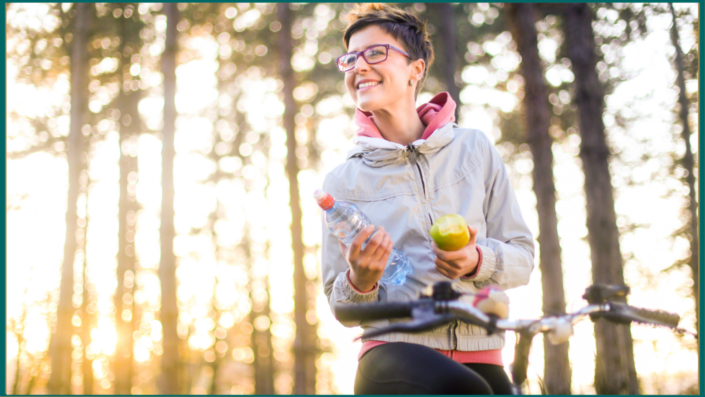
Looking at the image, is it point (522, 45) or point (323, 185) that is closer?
point (323, 185)

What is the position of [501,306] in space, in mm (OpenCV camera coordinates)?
(424, 307, 1345)

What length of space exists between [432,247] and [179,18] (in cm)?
928

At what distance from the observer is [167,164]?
8773 mm

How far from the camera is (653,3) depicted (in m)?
7.88

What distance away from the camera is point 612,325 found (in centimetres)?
673

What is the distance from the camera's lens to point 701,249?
6.30 meters

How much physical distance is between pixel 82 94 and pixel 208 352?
13.4 meters

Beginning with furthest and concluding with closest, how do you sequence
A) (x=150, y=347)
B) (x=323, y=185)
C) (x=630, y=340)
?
(x=150, y=347)
(x=630, y=340)
(x=323, y=185)

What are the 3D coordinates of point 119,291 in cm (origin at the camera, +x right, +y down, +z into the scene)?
(-653, 261, 1324)

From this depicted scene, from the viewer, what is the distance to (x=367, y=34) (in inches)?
93.4

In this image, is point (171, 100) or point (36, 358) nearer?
point (171, 100)

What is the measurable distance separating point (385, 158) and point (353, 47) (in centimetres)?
62

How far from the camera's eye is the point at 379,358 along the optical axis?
5.79 ft

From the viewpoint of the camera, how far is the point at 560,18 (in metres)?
9.01

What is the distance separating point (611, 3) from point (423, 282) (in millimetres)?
8131

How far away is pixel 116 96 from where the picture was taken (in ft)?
39.1

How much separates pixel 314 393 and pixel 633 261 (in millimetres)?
7258

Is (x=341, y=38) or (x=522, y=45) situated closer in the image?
(x=522, y=45)

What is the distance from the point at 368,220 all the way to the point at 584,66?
6871 mm

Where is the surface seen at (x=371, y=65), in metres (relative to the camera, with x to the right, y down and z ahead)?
(0.09, -0.64, 2.28)

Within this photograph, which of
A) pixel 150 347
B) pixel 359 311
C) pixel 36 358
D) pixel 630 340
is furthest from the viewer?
pixel 150 347

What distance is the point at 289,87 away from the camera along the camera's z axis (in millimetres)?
9703
